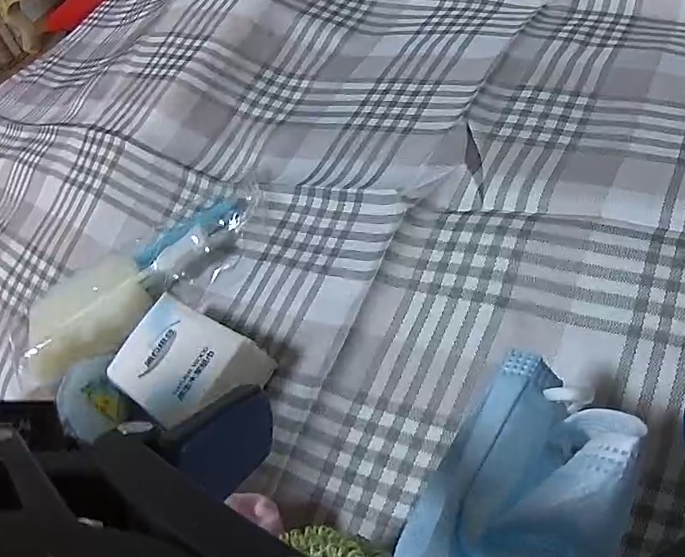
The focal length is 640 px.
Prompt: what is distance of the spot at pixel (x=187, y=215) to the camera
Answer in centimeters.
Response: 38.5 centimeters

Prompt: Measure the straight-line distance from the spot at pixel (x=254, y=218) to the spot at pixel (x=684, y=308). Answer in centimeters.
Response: 22.6 centimeters

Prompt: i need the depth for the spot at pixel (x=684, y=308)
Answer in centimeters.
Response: 20.9 centimeters

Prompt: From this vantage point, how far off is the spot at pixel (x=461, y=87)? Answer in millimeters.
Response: 343 millimeters

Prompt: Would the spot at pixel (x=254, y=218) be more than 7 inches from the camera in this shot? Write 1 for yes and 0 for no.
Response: 1

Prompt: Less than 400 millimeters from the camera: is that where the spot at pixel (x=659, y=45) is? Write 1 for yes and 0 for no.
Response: 1

